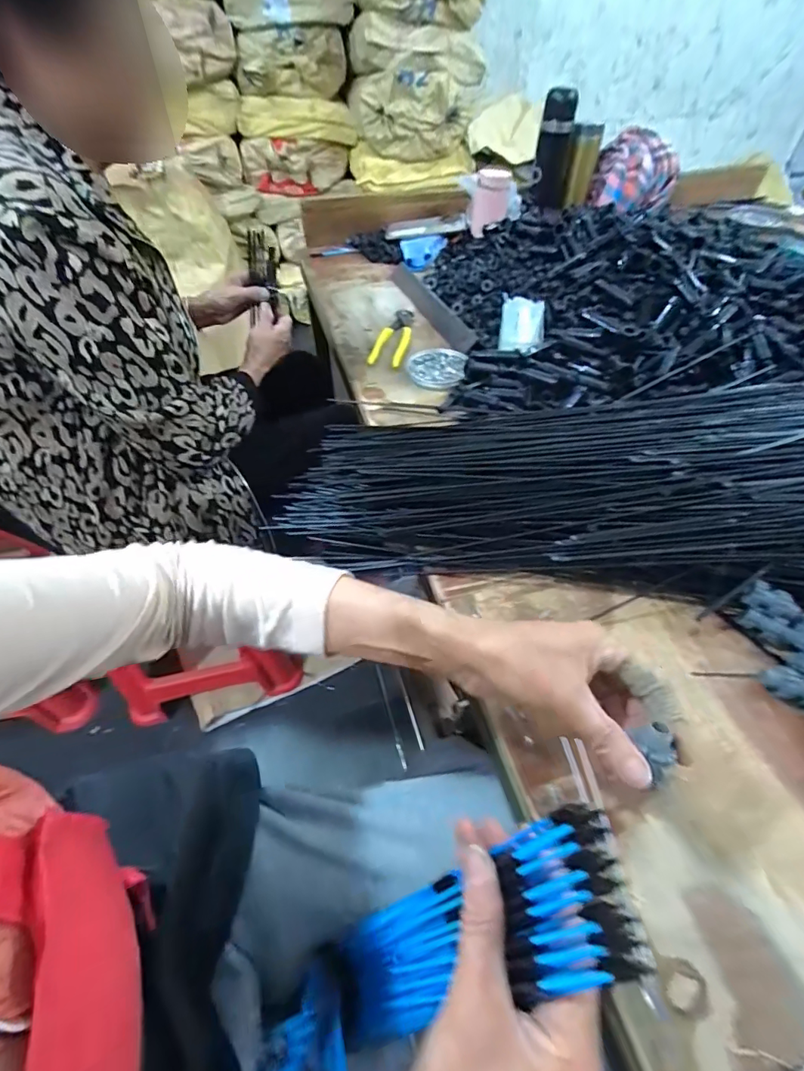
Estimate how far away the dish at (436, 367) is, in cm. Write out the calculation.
Edge pixels: (405, 367), (465, 367)
True span across the line of sight ~ 8.8 cm
Span in pixels = 465 - 405 = 60 px
Focal length ~ 470 px
Depth = focal length * true span / span in pixels = 470 * 8.8 / 60 = 68.9 cm
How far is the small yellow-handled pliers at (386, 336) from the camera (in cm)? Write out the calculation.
Edge pixels: (399, 311), (374, 364)
True span across the line of sight ~ 9.4 cm
Span in pixels = sqrt((399 - 374)**2 + (364 - 311)**2) = 59 px
Depth = focal length * true span / span in pixels = 470 * 9.4 / 59 = 74.9 cm
